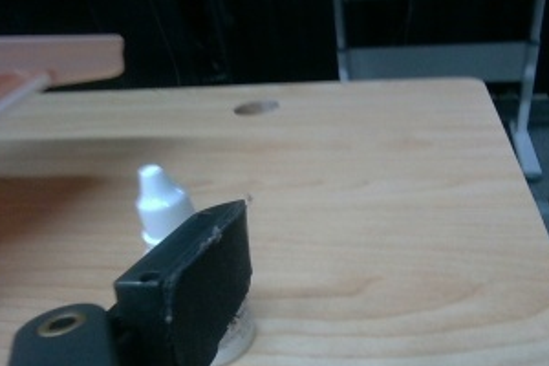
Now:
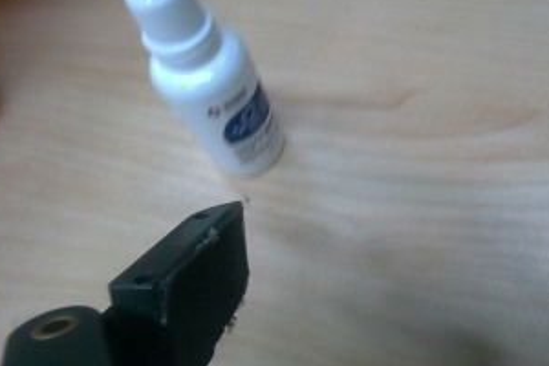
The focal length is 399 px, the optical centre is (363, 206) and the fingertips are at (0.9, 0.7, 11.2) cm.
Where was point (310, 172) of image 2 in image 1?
[280, 358]
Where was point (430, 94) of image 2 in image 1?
[387, 280]
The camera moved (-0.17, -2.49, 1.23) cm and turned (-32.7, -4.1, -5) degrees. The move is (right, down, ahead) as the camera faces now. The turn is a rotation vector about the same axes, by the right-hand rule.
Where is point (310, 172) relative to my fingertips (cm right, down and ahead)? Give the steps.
In image 1: (280, 358)
Lens distortion: small
With the camera's turn undone = (280, 358) rotated by (32.7, 4.1, 5) degrees = (311, 116)
Parallax in y = 116 - 172 = -56 px
Pixels from centre = 116 - 206 = -90 px
Depth = (focal length × move down - pixels from centre × move ahead) / parallax = (399 × (-2.49) - (-90) × 1.23) / (-56) = (-993.51 - (-110.7)) / (-56) = -882.81 / (-56) = 15.8 cm
Right of the camera = (x - centre x) × depth / focal length = (310 - 363) × 15.8 / 399 = -2.1 cm
Down from the camera = (y - centre y) × depth / focal length = (172 - 206) × 15.8 / 399 = -1.3 cm
From the fingertips = (right, down, depth) - fingertips = (-2.1, -1.3, 15.8) - (0.9, 0.7, 11.2) = (-3.0, -2.0, 4.6) cm
Between the fingers? no
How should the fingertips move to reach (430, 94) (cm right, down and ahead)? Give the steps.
In image 1: (387, 280)
Lens distortion: small
With the camera's turn undone = (387, 280) rotated by (32.7, 4.1, 5) degrees = (423, 47)
Parallax in y = 47 - 94 = -47 px
Pixels from centre = 47 - 206 = -159 px
Depth = (focal length × move down - pixels from centre × move ahead) / parallax = (399 × (-2.49) - (-159) × 1.23) / (-47) = (-993.51 - (-195.57)) / (-47) = -797.94 / (-47) = 17.0 cm
Right of the camera = (x - centre x) × depth / focal length = (430 - 363) × 17.0 / 399 = 2.9 cm
Down from the camera = (y - centre y) × depth / focal length = (94 - 206) × 17.0 / 399 = -4.8 cm
From the fingertips = (right, down, depth) - fingertips = (2.9, -4.8, 17.0) - (0.9, 0.7, 11.2) = (2.0, -5.5, 5.8) cm
Between the fingers? no
